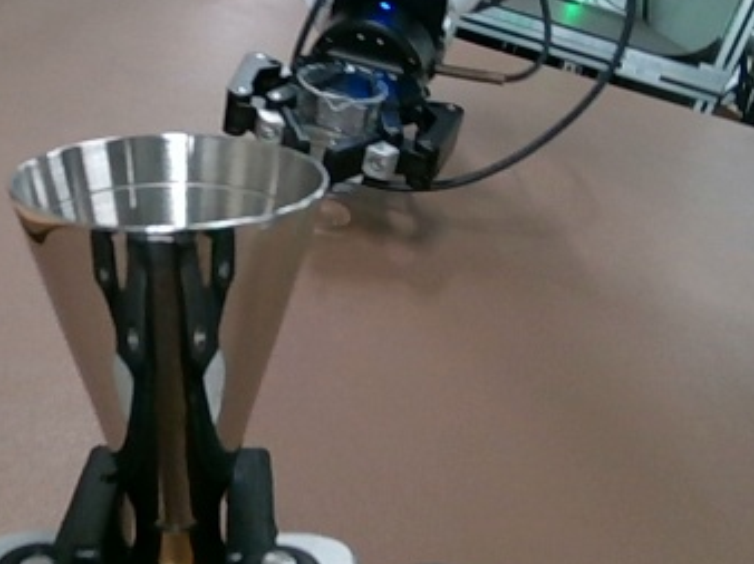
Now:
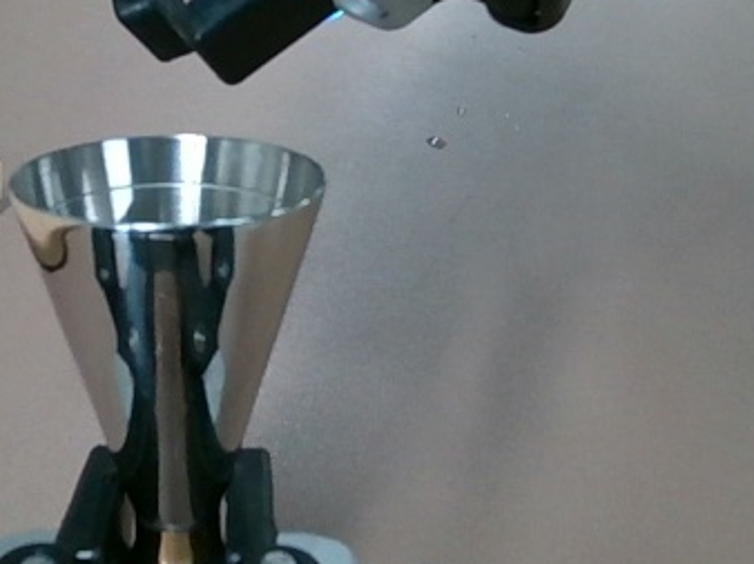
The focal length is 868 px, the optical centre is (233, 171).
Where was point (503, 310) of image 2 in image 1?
[324, 378]
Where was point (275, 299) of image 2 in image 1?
moved
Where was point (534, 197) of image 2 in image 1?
[335, 284]
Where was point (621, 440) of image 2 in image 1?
[443, 477]
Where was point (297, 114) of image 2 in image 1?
hidden
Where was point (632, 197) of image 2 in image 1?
[416, 281]
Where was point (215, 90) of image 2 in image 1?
hidden
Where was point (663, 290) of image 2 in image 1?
[455, 353]
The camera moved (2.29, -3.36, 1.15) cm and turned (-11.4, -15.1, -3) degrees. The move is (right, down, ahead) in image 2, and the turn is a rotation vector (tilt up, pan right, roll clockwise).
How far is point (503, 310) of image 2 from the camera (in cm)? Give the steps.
In image 1: (324, 378)
Lens distortion: small
With the camera's turn undone = (324, 378) rotated by (11.4, 15.1, 3) degrees = (555, 219)
Shift in y = 219 - 310 = -91 px
Pixels from centre = 219 - 171 = 48 px
Depth = (focal length * move down - pixels from centre * move ahead) / shift = (868 * (-3.36) - 48 * 1.15) / (-91) = (-2916.48 - 55.2) / (-91) = -2971.68 / (-91) = 32.7 cm
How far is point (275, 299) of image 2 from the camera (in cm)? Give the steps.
In image 1: it moved, so can't triangulate
Estimated depth ~ 12.9 cm
